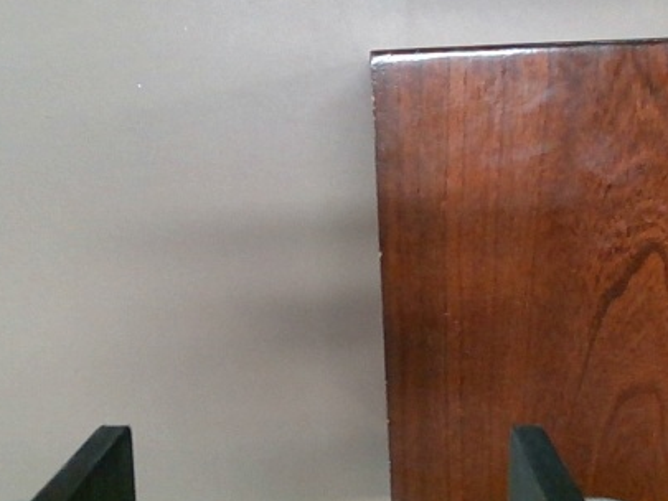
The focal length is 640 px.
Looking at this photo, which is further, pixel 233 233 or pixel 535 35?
pixel 233 233

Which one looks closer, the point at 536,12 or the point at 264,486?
the point at 536,12

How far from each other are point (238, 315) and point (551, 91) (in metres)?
0.366

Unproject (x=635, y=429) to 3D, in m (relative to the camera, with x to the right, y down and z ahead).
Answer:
(0.182, 0.108, 0.384)

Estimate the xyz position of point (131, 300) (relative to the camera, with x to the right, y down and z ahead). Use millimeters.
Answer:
(-186, 45, 601)

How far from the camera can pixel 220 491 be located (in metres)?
0.647

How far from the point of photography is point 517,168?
0.345 m

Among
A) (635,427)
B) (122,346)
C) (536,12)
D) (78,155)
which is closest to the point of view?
(635,427)

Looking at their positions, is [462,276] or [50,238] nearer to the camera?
[462,276]

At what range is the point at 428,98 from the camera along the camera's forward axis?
1.108 feet

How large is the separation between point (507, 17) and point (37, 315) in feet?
1.647

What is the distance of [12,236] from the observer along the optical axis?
0.590 metres

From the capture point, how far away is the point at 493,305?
36.7 cm

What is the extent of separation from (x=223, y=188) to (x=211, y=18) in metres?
0.146

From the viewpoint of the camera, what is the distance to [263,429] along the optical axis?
0.629 meters

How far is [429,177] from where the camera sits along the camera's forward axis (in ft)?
1.145

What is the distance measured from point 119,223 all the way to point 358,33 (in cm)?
27.1

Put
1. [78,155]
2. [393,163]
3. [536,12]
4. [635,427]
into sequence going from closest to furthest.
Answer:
[393,163]
[635,427]
[536,12]
[78,155]

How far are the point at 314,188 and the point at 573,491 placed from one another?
1.520 ft

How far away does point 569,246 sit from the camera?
0.356 meters

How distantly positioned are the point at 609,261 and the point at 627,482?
0.143 metres

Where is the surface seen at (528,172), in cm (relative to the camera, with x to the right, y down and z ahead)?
(10.7, -4.3, 34.6)

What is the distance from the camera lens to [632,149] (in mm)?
340
